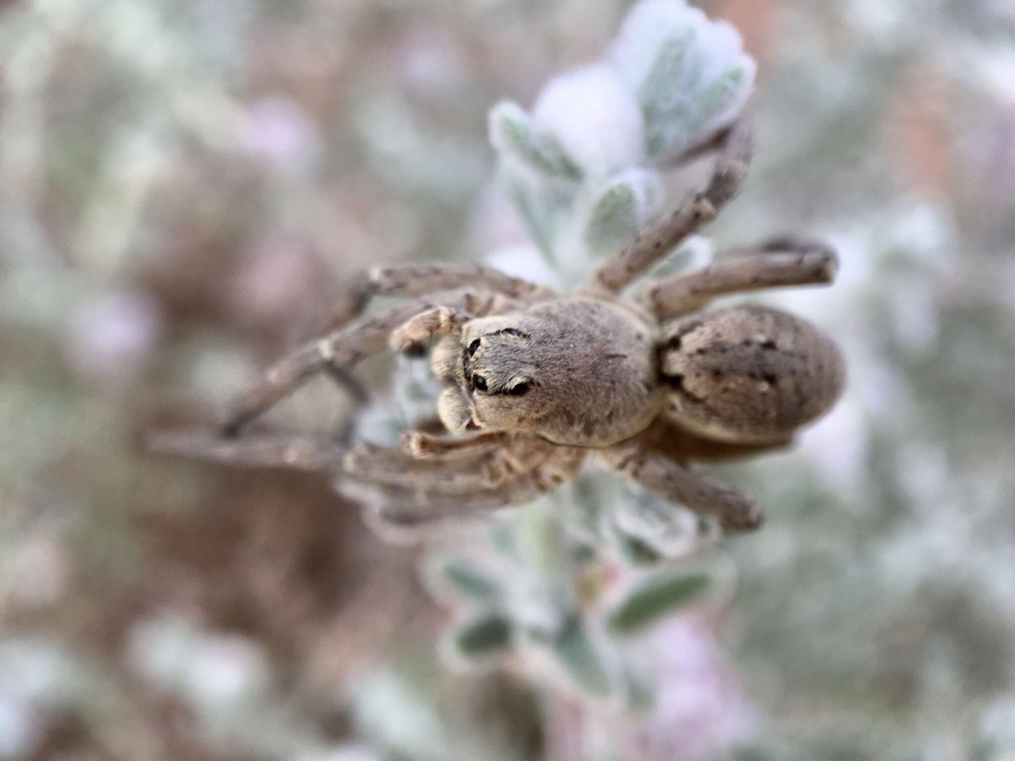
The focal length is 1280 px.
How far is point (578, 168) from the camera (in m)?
0.08
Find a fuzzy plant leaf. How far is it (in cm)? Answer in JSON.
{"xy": [657, 602], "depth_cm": 9.4}
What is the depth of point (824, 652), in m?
0.12
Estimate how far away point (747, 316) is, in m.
0.08
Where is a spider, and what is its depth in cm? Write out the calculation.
Pixel: (566, 375)
Edge pixels: (155, 447), (830, 340)
Size in the image = sqrt((830 - 155)**2 + (447 - 340)**2) = 683 px
True size ~ 4.4 cm
Depth = focal length * true size / size in the image = 1280 * 4.4 / 683 = 8.2 cm
